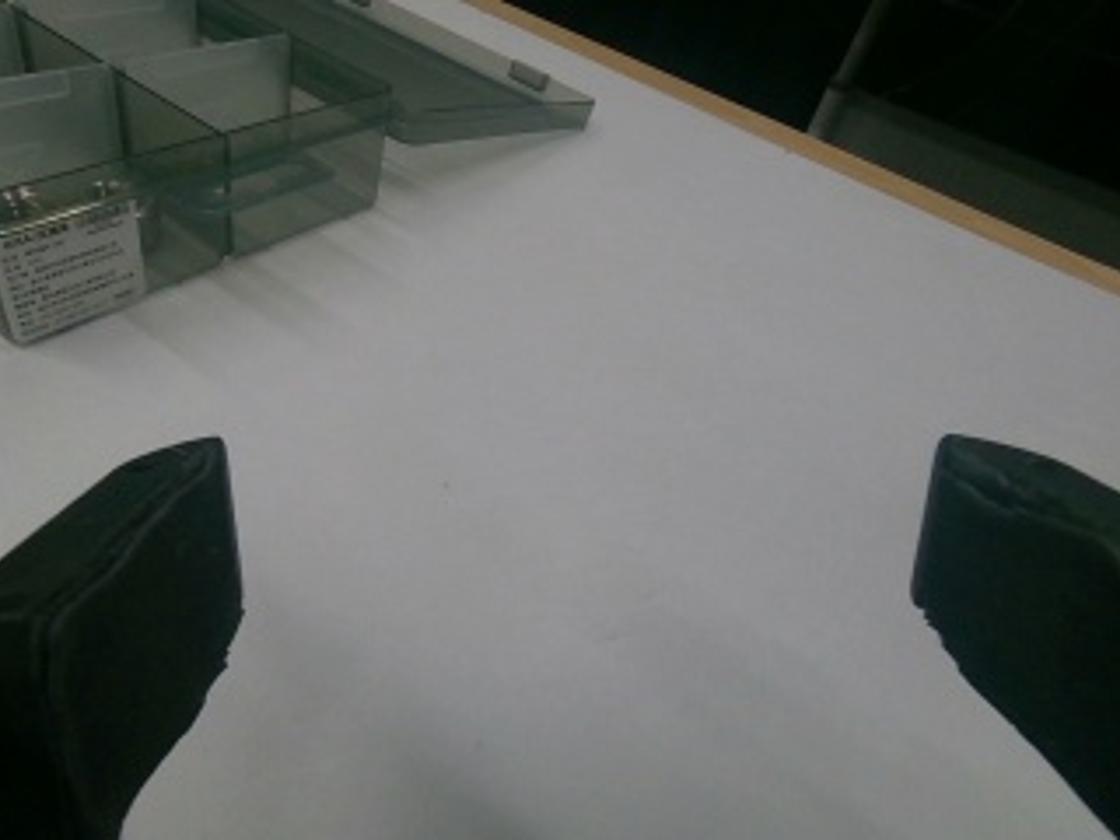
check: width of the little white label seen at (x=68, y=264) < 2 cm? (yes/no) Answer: No.
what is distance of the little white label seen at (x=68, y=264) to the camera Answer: 7.0 in.
